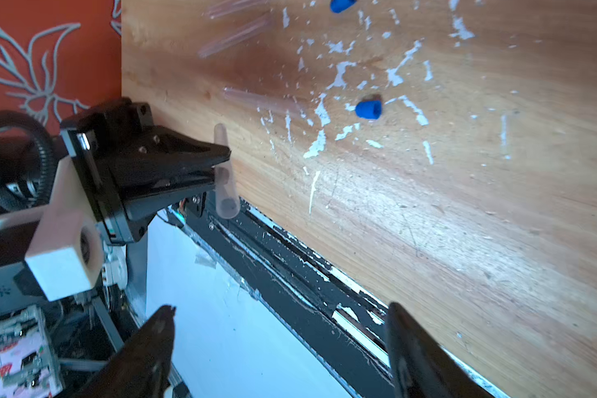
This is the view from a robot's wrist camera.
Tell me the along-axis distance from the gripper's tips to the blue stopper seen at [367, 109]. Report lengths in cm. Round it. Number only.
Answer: 18
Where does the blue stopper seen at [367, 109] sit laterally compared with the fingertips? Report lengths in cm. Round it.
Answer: 8 right
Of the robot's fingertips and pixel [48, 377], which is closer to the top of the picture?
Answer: the robot's fingertips
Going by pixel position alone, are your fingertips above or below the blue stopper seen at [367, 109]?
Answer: below
